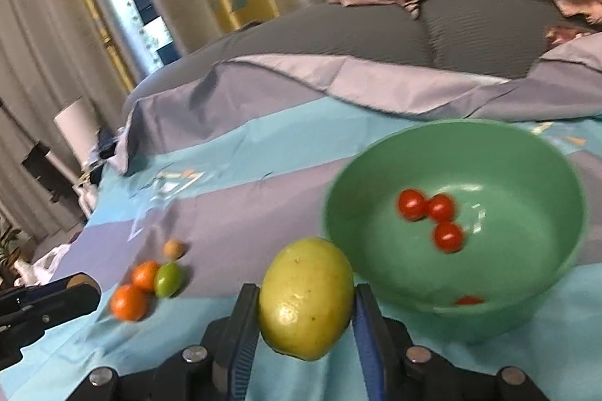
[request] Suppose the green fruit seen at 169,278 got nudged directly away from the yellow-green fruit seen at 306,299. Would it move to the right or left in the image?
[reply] left
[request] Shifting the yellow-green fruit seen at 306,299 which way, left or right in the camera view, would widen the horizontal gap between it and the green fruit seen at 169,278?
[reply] right
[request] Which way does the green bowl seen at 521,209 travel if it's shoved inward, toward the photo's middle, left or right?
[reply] left
